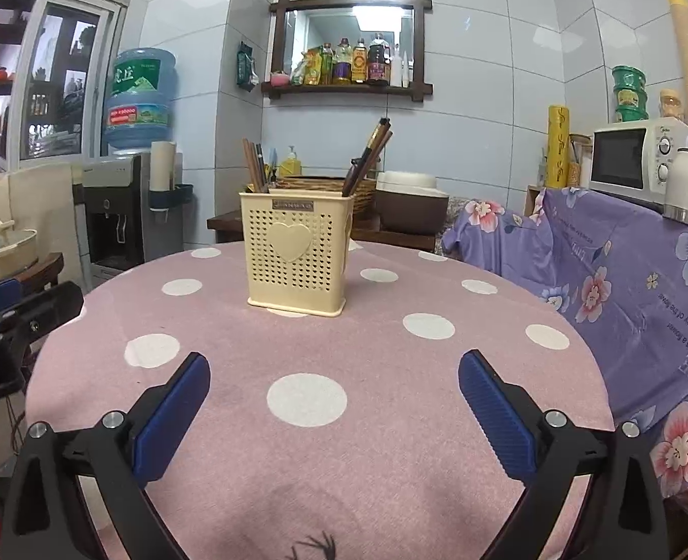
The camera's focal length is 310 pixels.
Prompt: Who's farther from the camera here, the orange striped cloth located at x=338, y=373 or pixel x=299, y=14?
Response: I don't see the orange striped cloth anywhere in the frame.

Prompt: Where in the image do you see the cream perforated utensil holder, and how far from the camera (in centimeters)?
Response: x=297, y=262, 39.1 centimetres

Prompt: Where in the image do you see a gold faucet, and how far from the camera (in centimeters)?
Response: I don't see any gold faucet in this image.

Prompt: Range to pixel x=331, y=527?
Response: approx. 14.4 centimetres

